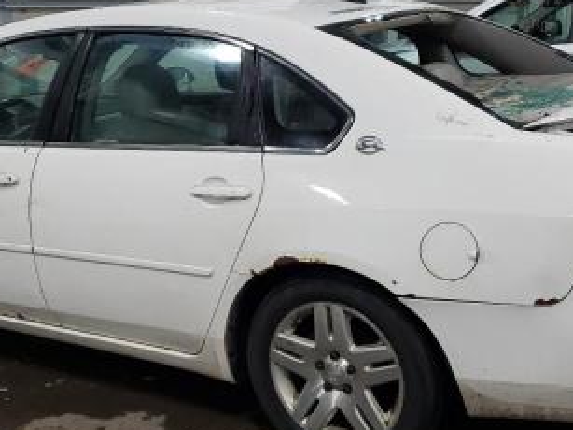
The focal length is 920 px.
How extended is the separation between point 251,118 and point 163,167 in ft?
1.11

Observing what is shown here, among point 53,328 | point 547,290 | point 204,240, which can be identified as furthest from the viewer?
point 53,328

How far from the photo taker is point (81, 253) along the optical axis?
3.18 metres

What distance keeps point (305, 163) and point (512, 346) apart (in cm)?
80

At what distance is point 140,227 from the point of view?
3.01 m

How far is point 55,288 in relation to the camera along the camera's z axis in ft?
10.8

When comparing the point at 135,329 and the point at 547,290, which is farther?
the point at 135,329

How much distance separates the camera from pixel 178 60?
3.16 metres

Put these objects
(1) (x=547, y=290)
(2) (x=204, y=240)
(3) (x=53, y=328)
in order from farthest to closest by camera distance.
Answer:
1. (3) (x=53, y=328)
2. (2) (x=204, y=240)
3. (1) (x=547, y=290)

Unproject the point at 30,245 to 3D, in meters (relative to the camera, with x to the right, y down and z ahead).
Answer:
(-0.92, 0.11, 3.30)

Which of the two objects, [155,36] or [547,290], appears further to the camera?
[155,36]

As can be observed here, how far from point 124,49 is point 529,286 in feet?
5.49

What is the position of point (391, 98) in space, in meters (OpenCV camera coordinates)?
(0.30, -0.34, 2.72)

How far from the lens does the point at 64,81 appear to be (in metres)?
3.34

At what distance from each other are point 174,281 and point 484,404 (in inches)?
41.3

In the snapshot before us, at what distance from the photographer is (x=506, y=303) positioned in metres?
2.47

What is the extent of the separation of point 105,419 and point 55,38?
56.1 inches

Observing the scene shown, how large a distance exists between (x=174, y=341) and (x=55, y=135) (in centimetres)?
86

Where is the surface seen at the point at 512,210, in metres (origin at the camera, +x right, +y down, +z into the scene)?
(0.59, -0.01, 2.45)

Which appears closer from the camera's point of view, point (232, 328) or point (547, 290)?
point (547, 290)

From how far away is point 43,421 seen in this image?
3350 mm

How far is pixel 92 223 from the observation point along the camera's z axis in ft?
10.2

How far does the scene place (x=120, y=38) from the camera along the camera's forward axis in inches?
130
